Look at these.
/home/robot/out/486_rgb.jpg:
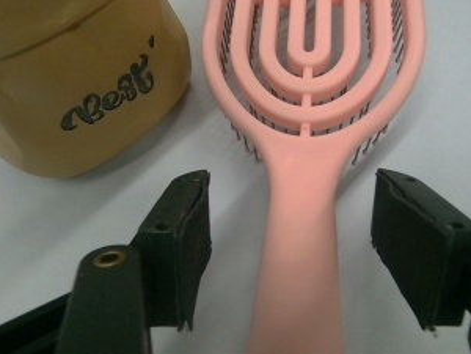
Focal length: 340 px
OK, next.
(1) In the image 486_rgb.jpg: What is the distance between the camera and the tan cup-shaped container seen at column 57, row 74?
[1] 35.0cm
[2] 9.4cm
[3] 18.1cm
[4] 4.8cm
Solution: 2
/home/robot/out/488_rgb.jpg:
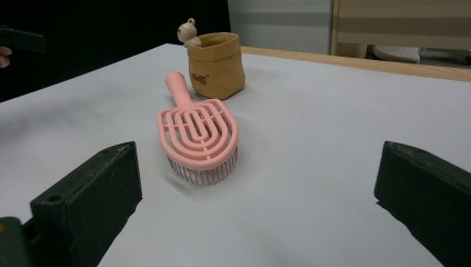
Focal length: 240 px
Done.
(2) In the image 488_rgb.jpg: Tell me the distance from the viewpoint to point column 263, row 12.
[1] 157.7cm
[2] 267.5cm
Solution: 1
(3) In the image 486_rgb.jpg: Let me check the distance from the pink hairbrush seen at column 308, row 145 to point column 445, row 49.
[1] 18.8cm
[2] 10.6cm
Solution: 2
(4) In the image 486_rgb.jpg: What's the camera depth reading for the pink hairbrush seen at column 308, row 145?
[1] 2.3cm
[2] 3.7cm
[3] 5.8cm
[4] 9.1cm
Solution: 4
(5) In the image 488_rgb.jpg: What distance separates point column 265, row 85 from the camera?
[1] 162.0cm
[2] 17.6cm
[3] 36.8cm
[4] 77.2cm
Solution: 3
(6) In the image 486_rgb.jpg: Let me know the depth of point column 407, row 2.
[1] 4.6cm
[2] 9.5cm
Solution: 2
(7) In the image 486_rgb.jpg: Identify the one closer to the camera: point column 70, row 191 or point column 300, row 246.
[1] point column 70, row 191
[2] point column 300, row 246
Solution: 2
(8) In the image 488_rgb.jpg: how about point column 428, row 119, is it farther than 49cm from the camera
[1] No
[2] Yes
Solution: 1
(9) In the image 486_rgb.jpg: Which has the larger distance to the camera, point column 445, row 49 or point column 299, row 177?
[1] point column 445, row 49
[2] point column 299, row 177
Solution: 1
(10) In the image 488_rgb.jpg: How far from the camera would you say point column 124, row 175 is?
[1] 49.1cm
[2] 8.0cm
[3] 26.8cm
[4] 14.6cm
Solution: 2
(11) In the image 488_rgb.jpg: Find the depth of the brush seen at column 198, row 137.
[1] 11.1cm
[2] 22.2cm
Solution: 2
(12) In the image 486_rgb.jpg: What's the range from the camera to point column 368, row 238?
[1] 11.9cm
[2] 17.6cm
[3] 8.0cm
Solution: 1
